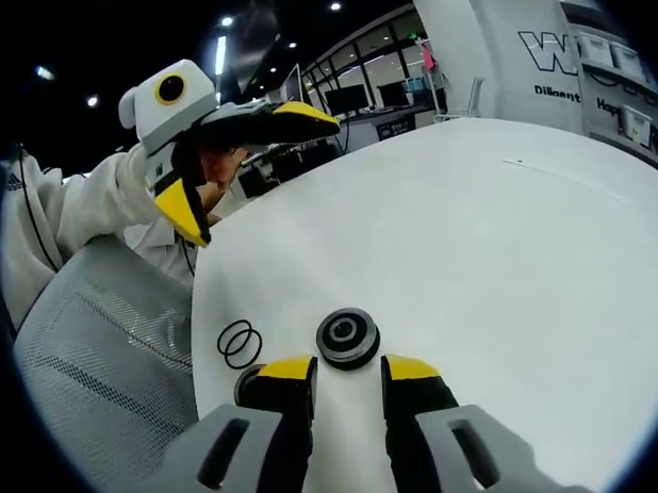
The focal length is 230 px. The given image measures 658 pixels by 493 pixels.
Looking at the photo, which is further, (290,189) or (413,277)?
(290,189)

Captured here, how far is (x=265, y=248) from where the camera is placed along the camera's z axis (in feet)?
1.05

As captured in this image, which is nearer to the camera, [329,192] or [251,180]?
[329,192]

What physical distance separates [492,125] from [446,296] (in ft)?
2.74

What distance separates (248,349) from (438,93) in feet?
9.01

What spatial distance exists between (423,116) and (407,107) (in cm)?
20.6

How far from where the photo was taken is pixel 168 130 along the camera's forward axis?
0.13 meters

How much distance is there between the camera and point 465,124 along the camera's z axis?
26.21 inches

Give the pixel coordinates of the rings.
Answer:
(239, 344)

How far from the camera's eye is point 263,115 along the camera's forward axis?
144 mm

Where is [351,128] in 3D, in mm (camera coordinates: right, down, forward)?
(211, -1167, 2003)

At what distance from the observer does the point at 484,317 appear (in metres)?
0.12

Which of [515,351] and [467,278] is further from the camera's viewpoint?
[467,278]

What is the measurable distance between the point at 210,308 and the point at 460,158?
503 mm

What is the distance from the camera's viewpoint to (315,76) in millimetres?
4021

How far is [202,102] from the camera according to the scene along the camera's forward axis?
0.457 feet

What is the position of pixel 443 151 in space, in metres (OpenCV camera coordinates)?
(0.257, -0.219, 0.435)

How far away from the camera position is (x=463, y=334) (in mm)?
122
